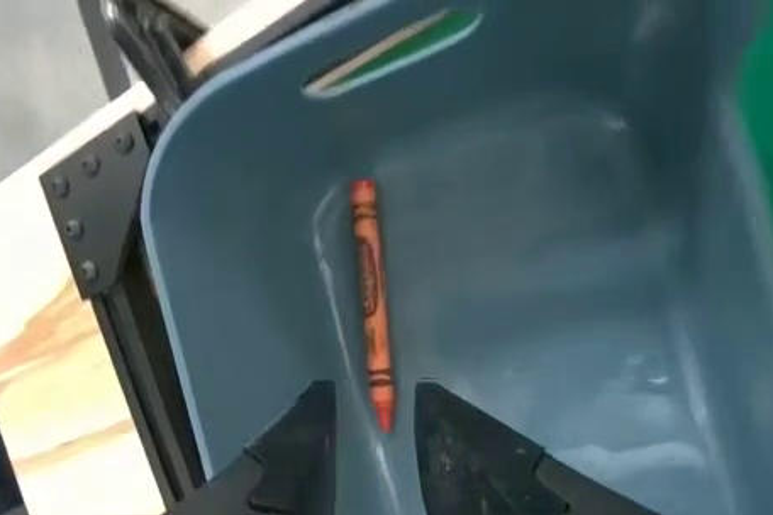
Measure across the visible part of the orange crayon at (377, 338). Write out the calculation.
Physical size ≈ 9.3 cm
Edge pixels: (362, 179), (386, 431)
Apparent size = √((386 - 362)² + (431 - 179)²) = 253 px
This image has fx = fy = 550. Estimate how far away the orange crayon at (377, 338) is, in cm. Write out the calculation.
Distance from the camera = focal length · physical size / apparent size = 550 · 9.3 / 253 = 20.2 cm
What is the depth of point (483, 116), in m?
0.180
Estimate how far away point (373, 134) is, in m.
0.184
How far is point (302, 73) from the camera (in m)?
0.142
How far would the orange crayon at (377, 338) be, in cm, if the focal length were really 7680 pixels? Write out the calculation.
Distance from the camera = focal length · physical size / apparent size = 7680 · 9.3 / 253 = 282.3 cm
